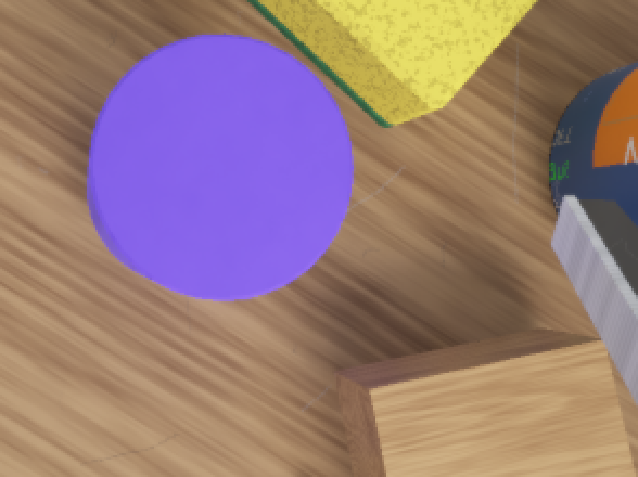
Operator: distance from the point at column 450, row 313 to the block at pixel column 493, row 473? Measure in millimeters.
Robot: It comes to 47 millimeters.
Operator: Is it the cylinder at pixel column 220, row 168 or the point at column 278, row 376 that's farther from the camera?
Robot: The point at column 278, row 376 is the farther one.
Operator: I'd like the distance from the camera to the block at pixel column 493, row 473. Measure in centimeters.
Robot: About 23.1 centimeters from the camera.
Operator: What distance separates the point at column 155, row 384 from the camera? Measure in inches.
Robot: 9.5 inches from the camera.
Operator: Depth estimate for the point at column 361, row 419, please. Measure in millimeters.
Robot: 236 millimeters.
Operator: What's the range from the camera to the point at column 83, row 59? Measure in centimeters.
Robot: The camera is 23.6 centimeters from the point at column 83, row 59.
